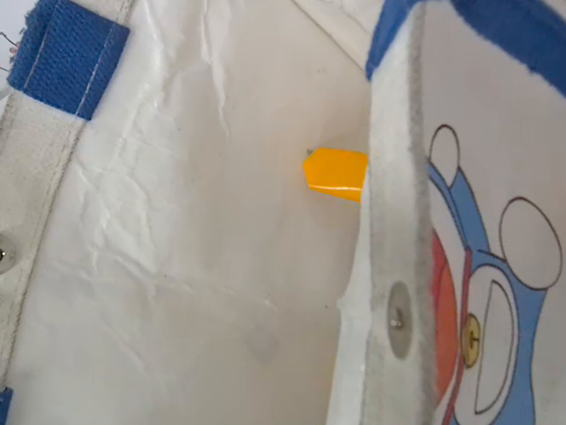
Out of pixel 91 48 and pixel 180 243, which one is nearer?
pixel 91 48

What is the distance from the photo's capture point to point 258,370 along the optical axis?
11.82 inches

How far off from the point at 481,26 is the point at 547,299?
0.169 m

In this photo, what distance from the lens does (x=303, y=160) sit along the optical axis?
0.330m

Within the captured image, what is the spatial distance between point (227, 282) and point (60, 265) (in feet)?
0.291

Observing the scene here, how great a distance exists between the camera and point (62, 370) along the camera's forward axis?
0.748 feet

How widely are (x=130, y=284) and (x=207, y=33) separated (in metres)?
0.111

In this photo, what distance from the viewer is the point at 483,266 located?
24.4 centimetres

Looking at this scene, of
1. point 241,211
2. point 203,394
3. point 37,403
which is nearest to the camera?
point 37,403

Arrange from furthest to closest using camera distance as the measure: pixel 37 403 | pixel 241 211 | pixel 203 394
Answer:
1. pixel 241 211
2. pixel 203 394
3. pixel 37 403

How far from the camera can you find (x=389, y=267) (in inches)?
4.76

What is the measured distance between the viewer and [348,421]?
136 millimetres

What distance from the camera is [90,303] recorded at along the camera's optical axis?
0.243 m

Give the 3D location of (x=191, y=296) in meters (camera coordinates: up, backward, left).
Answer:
(-0.038, -0.277, 0.046)

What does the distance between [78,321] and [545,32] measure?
7.74 inches

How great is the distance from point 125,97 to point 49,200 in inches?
2.05

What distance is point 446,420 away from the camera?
227 mm

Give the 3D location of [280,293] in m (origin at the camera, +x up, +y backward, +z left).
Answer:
(-0.042, -0.323, 0.003)

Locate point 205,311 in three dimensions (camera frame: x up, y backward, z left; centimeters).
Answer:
(-4.5, -28.2, 4.0)

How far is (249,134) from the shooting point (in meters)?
0.291

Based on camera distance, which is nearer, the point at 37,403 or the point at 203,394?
the point at 37,403
